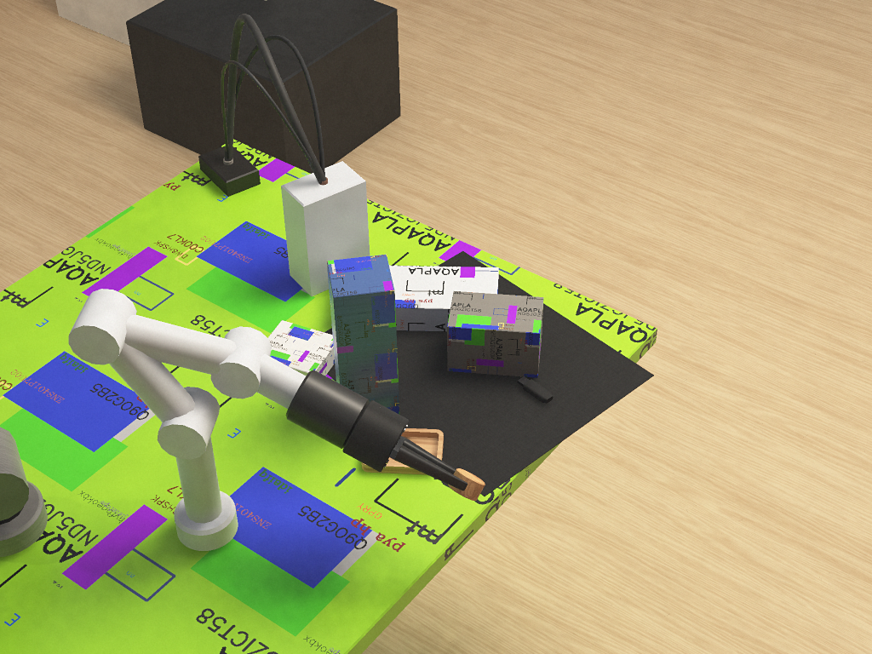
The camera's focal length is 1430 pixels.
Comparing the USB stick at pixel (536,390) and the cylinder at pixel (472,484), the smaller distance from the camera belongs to the cylinder.
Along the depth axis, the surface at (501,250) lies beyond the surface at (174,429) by 1.6 m.
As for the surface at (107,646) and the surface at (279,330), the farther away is the surface at (279,330).
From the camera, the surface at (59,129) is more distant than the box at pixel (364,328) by 1.8 m.
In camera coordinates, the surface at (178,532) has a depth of 1.6 m.
